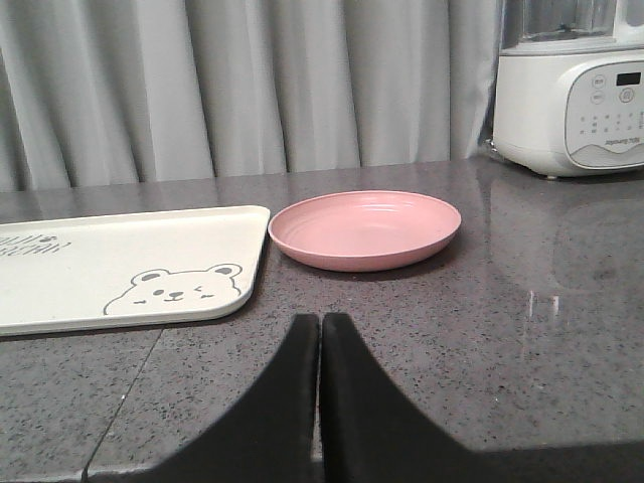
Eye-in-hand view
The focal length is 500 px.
1. What is the remaining forward travel for the fingers to reach the cream-white rectangular tray?
~13.9 inches
2. Left or right of the gripper: the cream-white rectangular tray?
left
3. Looking at this photo, what's the depth of the pink plate?
~21.7 inches
4. If the gripper were to line up with the pink plate, would it shift left or right?
right
